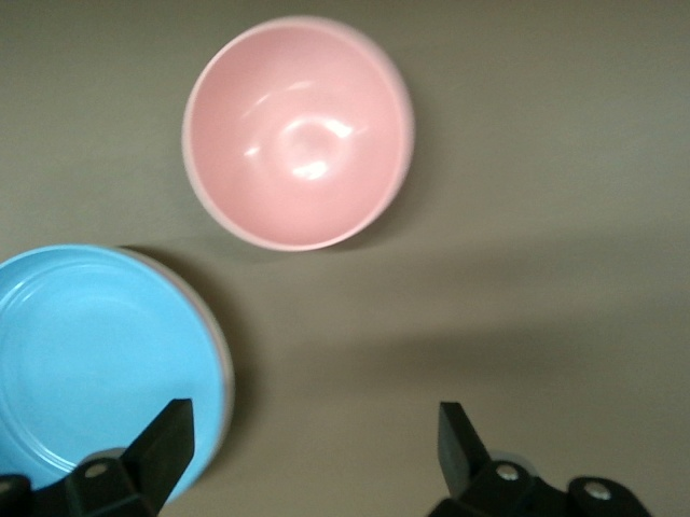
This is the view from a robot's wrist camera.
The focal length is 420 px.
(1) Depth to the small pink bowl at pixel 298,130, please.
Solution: It's 29.2 cm away.
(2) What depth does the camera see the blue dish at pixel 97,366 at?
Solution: I'd say 31.4 cm.
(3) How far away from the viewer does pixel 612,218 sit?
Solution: 29.1 cm or so.
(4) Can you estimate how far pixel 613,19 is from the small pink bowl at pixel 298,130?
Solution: Best guess: 22.8 cm.
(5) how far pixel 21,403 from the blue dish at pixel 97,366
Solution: Straight line: 6.6 cm.
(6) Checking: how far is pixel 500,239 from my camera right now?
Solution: I'd say 29.7 cm.
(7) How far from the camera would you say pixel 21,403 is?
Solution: It's 31.5 cm away.
